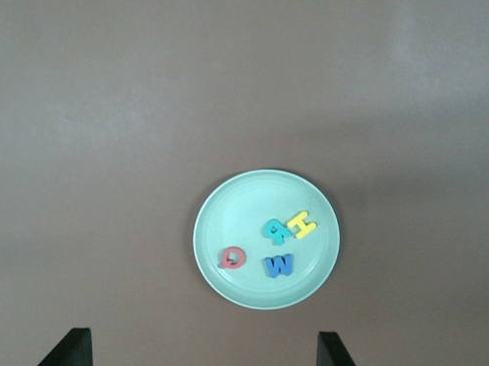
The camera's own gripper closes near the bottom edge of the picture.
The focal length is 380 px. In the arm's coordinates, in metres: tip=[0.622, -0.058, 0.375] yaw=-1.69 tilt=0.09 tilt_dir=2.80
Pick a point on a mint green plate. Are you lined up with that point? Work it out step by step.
Mint green plate: pixel (233, 216)
Where the gripper would land: (227, 204)
Error right in the image ~ 0.008 m
Error up in the image ~ -0.018 m
Image right, in the arm's axes = (cos(yaw), sin(yaw)) = (cos(-1.69), sin(-1.69)) = (-0.119, -0.993)
Image up, in the arm's axes = (-sin(yaw), cos(yaw)) = (0.993, -0.119)
Move = error right * image right + error up * image up = 0.008 * (-0.119, -0.993) + (-0.018) * (0.993, -0.119) = (-0.019, -0.006) m
Target = tip + move = (0.622, -0.058) + (-0.019, -0.006) = (0.603, -0.064) m
Length of the move = sqrt((-0.019)**2 + (-0.006)**2) = 0.01992 m
Lined up (within 0.02 m)? 0.01992 < 0.02, so yes
